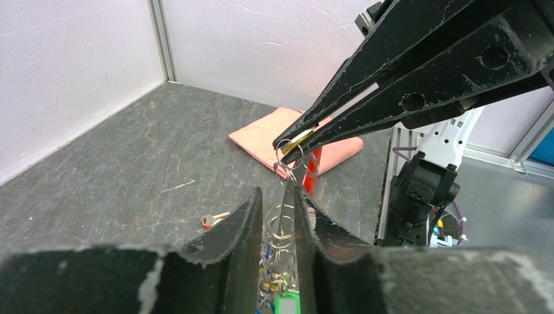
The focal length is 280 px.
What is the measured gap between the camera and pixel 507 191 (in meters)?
0.61

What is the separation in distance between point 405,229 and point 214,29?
2.297 ft

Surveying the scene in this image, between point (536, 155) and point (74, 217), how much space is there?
100.9cm

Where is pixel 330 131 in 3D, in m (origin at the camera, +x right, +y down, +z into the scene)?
(0.025, -0.013, 0.146)

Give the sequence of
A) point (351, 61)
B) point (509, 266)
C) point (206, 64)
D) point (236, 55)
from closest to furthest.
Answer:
point (509, 266), point (351, 61), point (236, 55), point (206, 64)

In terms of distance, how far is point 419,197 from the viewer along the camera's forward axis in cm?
46.0

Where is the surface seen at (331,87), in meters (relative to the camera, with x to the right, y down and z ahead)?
(0.024, -0.034, 0.138)

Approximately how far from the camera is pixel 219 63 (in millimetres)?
850

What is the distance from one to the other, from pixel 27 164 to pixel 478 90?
78.1 centimetres

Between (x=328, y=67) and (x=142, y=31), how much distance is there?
0.54 meters

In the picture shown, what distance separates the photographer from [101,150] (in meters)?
0.64

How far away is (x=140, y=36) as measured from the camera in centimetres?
79.5

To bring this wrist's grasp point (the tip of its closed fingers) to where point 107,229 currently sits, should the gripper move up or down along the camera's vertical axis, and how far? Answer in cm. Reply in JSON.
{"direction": "down", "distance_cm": 10.7}

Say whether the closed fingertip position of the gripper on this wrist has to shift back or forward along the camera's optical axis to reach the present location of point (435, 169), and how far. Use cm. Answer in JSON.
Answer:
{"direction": "forward", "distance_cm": 28.9}

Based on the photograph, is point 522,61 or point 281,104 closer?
point 522,61

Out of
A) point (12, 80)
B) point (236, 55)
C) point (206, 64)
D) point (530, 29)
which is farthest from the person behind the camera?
point (206, 64)

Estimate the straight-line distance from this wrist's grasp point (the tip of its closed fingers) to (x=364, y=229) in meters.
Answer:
0.41

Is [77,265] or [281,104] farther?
[281,104]

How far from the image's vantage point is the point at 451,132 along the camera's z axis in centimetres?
42.1

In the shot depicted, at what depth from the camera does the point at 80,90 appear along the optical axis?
67.4 cm

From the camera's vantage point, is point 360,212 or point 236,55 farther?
point 236,55

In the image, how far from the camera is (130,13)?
2.443ft

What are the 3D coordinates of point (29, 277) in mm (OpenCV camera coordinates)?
(-28, 13, 31)

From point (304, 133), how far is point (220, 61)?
0.77m

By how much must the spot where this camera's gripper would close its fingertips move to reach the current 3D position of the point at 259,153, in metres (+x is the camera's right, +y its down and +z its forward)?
(-0.047, -0.029, 0.487)

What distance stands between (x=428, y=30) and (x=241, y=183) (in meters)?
0.51

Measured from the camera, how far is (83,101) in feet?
2.26
